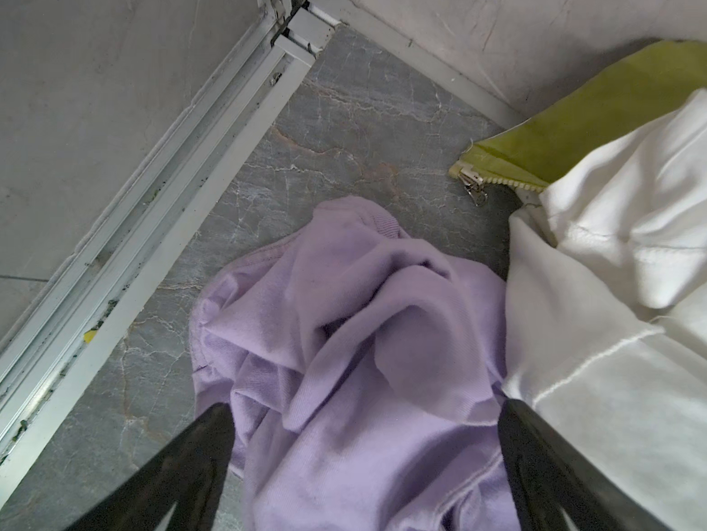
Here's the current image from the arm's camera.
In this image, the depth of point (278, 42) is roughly 23 centimetres.
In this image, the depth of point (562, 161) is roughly 18 centimetres.
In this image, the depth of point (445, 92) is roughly 22 centimetres.
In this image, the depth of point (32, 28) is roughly 14 centimetres.
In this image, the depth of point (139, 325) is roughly 19 centimetres.
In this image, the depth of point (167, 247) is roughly 20 centimetres.
